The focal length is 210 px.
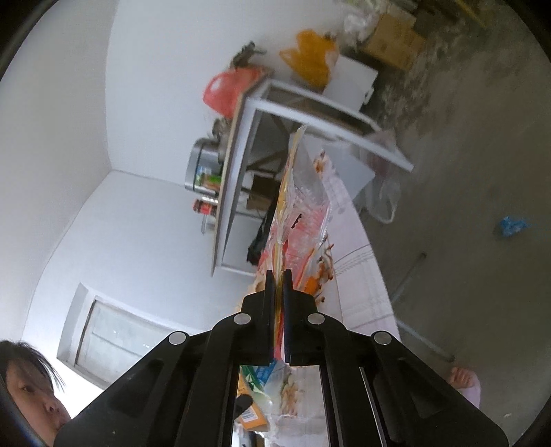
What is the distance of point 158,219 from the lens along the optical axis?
5.908 ft

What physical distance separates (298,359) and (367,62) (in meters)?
1.54

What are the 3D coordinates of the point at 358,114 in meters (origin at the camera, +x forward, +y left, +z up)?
(1.048, -0.447, 0.651)

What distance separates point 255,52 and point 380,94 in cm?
95.4

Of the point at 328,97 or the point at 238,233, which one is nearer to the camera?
the point at 328,97

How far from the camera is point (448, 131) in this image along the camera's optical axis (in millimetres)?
544

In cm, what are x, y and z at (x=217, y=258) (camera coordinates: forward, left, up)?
(126.7, 39.3, -19.3)

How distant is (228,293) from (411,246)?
1400 mm

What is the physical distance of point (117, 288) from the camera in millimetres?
1293

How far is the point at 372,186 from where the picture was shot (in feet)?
2.95

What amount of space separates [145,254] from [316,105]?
5.855 feet

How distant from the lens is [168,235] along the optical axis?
5.719 ft

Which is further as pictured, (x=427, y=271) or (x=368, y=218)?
(x=368, y=218)

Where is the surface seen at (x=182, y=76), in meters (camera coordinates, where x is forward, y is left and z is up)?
(1.358, 0.864, 1.314)

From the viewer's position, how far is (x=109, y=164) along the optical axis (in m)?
1.91

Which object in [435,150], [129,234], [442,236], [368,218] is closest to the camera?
[442,236]

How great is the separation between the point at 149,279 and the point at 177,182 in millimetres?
1173

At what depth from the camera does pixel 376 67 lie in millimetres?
982

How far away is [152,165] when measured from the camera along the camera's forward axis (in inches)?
77.90

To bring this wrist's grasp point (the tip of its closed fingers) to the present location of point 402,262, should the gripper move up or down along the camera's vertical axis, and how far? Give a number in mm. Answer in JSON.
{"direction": "down", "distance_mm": 97}

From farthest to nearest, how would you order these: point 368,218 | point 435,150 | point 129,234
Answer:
point 129,234 → point 368,218 → point 435,150

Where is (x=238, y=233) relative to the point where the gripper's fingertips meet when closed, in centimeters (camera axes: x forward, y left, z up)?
(164.2, 36.2, -1.8)

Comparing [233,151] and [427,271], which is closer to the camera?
[427,271]

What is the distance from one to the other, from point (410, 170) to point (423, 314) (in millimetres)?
569

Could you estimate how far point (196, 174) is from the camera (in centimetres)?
87.7

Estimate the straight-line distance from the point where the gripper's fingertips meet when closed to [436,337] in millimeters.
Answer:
614

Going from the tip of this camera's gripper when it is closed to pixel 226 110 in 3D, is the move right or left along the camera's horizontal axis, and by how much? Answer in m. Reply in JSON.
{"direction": "left", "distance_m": 0.243}
